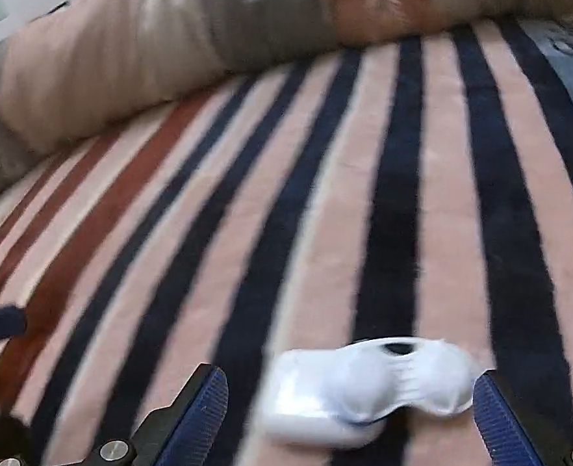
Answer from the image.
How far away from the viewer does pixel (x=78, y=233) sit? roughly 0.375 metres
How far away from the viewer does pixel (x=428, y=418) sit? roughly 0.136 metres
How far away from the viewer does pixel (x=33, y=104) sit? roughly 0.536 metres
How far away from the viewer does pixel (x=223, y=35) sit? roughly 0.463 metres
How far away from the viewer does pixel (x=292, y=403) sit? roughly 0.149 metres
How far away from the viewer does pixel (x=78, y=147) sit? roughly 0.609 metres
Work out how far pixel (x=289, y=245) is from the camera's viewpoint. roughly 0.240 metres
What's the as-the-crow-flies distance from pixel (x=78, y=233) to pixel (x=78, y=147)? roughly 0.311 metres
